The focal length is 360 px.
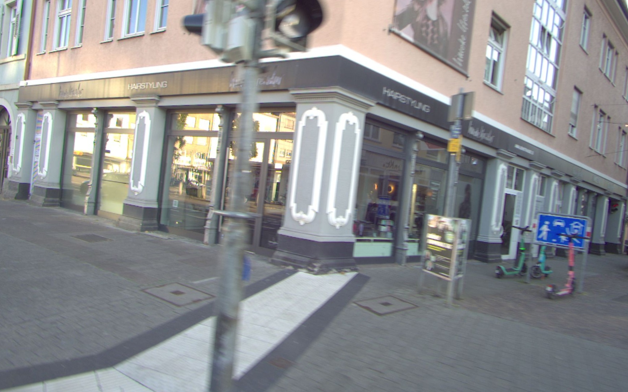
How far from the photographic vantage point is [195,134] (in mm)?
8589

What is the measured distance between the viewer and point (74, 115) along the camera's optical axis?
11.9 metres

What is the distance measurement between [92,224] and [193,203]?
2516 millimetres

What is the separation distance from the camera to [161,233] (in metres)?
8.77

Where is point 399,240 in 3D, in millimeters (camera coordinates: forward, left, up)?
(8135, -1969, -1001)

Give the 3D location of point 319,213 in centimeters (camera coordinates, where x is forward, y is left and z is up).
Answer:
(637, -10, -31)

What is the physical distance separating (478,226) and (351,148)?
238 inches

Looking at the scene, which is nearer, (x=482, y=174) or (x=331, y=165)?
(x=331, y=165)

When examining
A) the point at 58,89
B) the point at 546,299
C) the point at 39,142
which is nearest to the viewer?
the point at 546,299

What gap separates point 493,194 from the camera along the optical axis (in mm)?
10346

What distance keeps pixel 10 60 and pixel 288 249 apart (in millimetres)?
13674

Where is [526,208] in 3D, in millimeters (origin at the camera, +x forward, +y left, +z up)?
(11814, -7193, -422)

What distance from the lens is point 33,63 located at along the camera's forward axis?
40.8 feet

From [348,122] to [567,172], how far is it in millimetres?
12132

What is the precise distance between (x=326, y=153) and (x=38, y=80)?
11224 millimetres

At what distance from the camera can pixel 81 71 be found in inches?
427

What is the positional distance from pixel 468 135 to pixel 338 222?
15.6 ft

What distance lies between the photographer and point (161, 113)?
909cm

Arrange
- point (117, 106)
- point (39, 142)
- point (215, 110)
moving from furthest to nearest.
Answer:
point (39, 142) > point (117, 106) > point (215, 110)

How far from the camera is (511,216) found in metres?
13.0

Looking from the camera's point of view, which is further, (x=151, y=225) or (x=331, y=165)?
(x=151, y=225)

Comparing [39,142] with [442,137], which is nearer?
[442,137]

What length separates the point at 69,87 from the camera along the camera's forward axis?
11003mm
